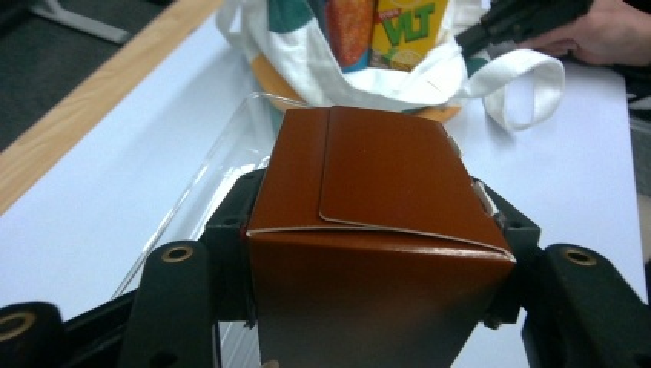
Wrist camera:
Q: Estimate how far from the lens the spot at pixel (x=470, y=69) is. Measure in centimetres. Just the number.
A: 36.2
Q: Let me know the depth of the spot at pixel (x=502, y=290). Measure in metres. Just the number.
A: 0.078
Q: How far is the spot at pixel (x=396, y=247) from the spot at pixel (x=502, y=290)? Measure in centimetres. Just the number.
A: 3.2
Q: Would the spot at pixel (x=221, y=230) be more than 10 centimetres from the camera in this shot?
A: Nope.
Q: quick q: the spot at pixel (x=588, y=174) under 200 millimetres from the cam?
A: Nope.
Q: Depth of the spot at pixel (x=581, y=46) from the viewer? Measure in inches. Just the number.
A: 13.8
